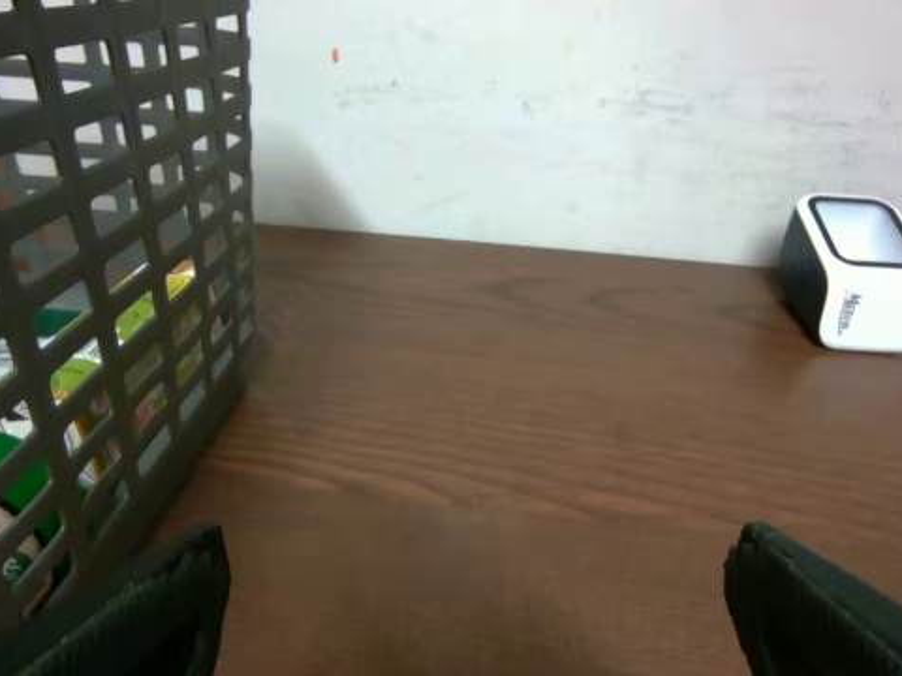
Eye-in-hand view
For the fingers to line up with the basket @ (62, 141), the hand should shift 121 mm to the left.
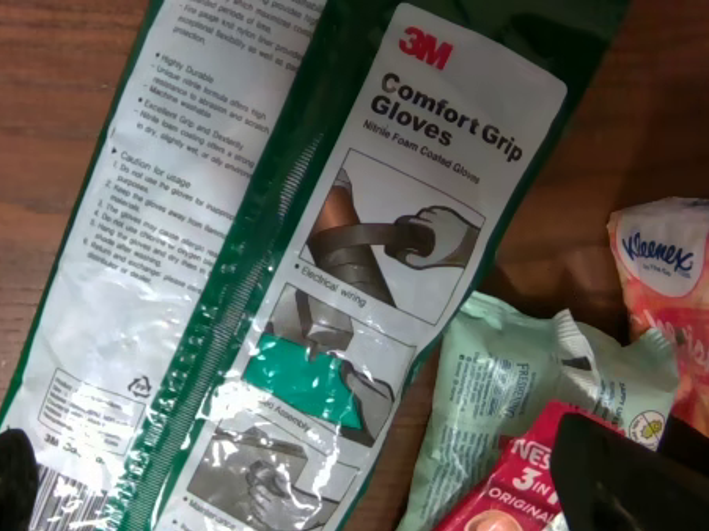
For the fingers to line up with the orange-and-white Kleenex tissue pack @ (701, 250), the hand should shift 119 mm to the right.
